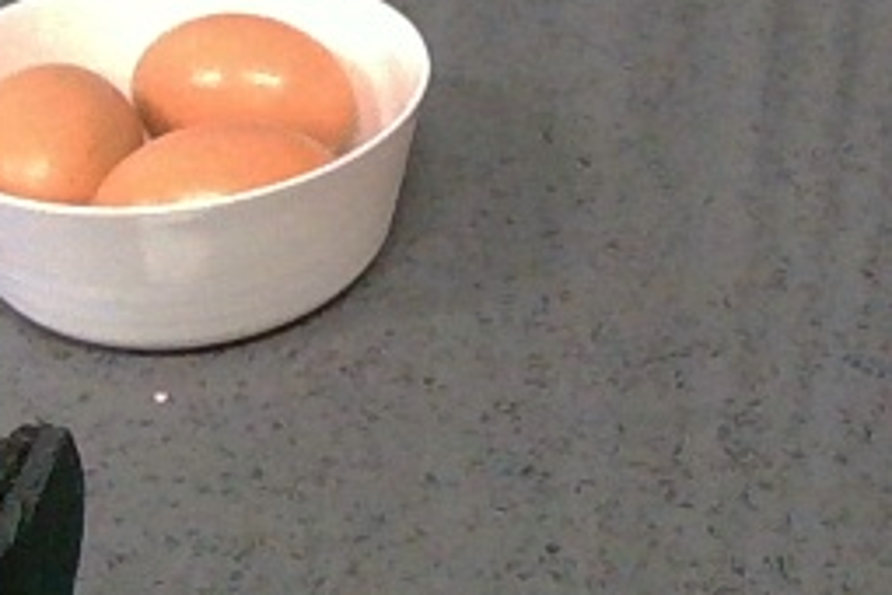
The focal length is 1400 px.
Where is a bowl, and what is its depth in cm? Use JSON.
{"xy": [201, 274], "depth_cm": 29.0}
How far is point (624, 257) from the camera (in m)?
0.348
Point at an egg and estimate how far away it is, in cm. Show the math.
Location: (253, 71)
Edge pixels: (136, 65), (352, 90)
Apparent size = sqrt((352 - 136)**2 + (90 - 65)**2) = 217 px
True size ~ 5.5 cm
Depth = focal length * true size / apparent size = 1400 * 5.5 / 217 = 35.5 cm
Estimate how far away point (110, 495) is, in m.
0.274
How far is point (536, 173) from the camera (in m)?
0.381
